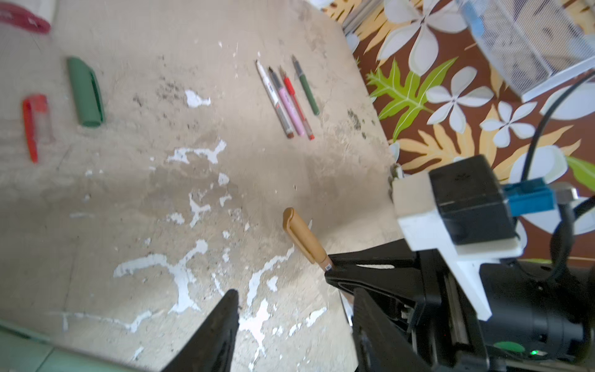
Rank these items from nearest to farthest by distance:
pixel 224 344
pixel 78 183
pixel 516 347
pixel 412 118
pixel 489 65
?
1. pixel 224 344
2. pixel 516 347
3. pixel 78 183
4. pixel 489 65
5. pixel 412 118

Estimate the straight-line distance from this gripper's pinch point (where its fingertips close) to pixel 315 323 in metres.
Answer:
0.21

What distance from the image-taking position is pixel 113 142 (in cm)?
18.6

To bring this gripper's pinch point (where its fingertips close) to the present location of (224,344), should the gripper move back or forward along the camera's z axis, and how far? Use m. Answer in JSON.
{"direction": "back", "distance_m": 0.019}

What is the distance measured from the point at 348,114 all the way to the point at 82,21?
45.3cm

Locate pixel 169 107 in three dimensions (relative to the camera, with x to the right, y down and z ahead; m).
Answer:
(-0.138, -0.078, 0.228)

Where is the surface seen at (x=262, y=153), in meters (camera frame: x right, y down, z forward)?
(-0.048, -0.040, 0.294)

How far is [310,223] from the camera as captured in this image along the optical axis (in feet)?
1.03

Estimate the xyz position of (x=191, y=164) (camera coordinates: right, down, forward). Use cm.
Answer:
(-11.3, -2.0, 22.5)

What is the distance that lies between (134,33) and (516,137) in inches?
29.19

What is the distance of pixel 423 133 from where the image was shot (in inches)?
24.52

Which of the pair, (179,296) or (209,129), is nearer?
(179,296)

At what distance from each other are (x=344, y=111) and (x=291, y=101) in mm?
178

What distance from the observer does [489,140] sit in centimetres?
52.0

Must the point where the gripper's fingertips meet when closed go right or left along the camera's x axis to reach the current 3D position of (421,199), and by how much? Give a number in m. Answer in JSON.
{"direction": "right", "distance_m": 0.063}

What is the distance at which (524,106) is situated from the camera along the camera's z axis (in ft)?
1.55

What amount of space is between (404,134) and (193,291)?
2.247 ft

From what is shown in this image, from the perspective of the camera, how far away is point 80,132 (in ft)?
0.57

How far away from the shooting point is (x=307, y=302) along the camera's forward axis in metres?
0.27

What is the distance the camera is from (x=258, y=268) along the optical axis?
0.24 metres

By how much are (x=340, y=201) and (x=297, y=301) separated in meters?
0.18

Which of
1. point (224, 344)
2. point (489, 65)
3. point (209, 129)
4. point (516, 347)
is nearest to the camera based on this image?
point (224, 344)

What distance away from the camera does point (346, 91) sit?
21.38 inches

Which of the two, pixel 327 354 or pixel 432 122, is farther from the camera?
pixel 432 122

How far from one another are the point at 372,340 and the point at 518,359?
0.498 ft

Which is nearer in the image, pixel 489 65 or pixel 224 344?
pixel 224 344

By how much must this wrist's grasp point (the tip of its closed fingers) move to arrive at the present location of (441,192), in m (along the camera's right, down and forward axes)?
(0.070, -0.047, 0.005)
